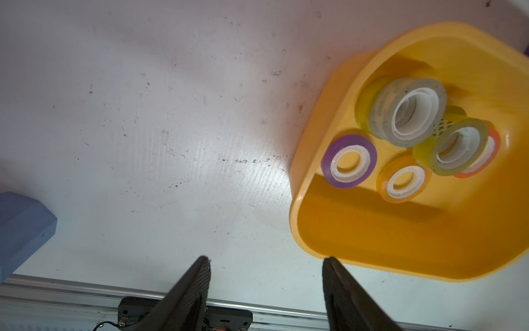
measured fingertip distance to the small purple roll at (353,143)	13 centimeters
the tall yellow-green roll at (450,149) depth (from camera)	17 centimeters
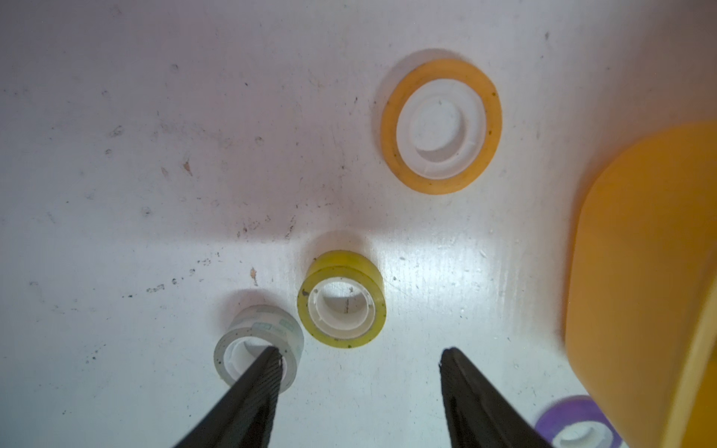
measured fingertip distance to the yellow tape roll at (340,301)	5 centimeters
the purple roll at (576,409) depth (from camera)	16 centimeters
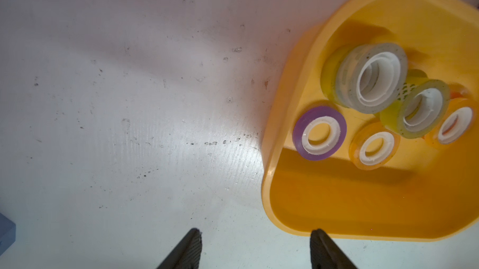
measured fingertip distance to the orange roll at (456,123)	25 centimeters
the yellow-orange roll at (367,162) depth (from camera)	20 centimeters
